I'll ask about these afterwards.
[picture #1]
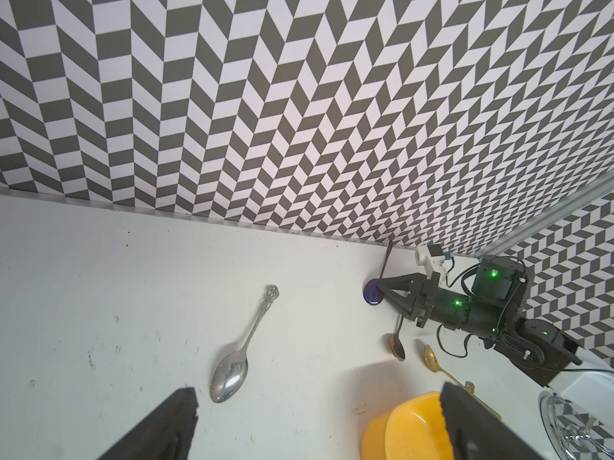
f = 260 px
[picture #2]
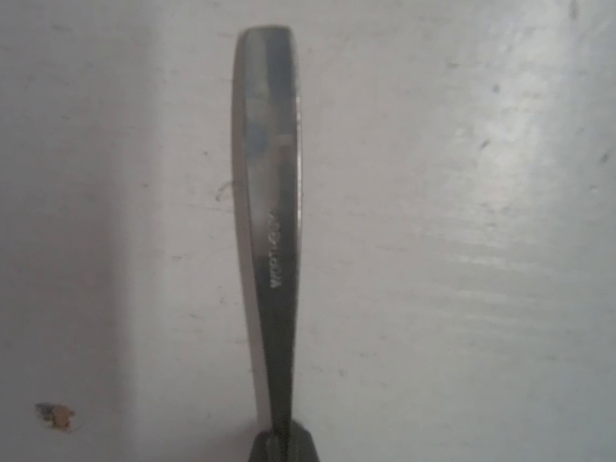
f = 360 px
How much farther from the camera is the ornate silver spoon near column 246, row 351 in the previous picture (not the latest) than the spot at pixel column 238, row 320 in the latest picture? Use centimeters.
24.3
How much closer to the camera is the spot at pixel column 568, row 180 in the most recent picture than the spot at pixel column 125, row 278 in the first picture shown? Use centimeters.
23.7
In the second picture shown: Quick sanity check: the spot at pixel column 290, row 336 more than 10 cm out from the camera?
No
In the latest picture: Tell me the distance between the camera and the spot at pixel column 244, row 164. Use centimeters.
7.2
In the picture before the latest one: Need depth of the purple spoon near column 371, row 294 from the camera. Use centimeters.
49.8
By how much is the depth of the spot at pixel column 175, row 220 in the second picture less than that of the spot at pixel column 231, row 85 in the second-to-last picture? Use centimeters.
20.8
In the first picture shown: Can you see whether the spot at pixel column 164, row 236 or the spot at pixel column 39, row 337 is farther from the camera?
spot at pixel column 164, row 236
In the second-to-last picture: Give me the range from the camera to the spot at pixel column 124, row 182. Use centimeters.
34.2
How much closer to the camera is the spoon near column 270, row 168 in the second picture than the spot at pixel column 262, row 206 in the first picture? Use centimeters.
36.9
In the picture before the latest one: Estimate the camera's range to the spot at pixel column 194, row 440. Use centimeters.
26.0
